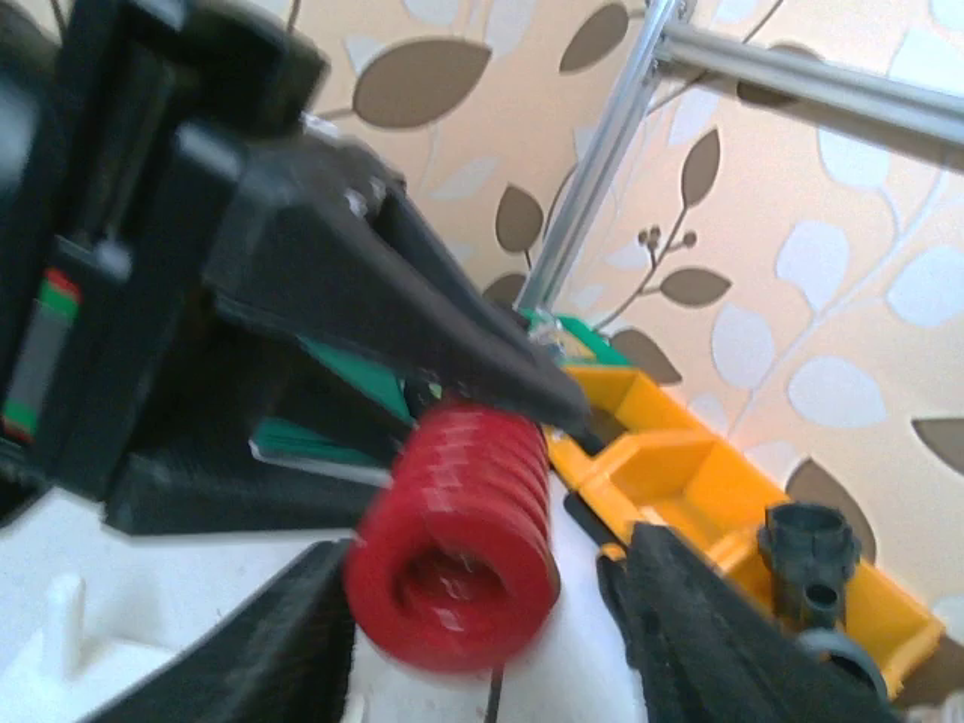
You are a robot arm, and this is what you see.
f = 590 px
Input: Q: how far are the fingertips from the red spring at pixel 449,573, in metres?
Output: 0.027 metres
